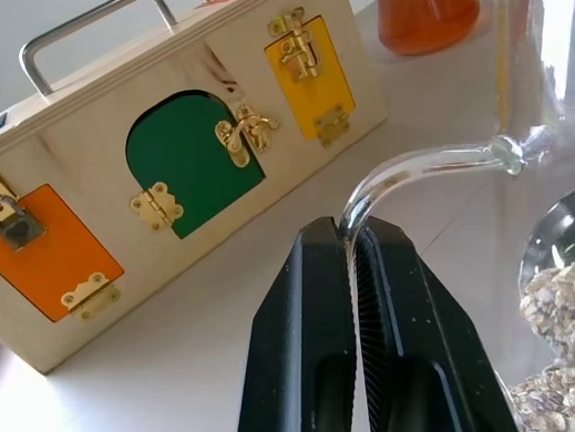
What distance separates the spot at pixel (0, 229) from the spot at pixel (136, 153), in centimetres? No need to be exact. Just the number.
8
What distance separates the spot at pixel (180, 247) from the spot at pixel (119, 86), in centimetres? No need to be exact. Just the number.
10
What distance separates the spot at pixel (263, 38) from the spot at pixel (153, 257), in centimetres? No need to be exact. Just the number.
15
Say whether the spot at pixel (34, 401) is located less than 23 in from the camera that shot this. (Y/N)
Y
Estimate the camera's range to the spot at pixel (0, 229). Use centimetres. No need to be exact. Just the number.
22
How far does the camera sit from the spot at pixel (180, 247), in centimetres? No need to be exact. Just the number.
27
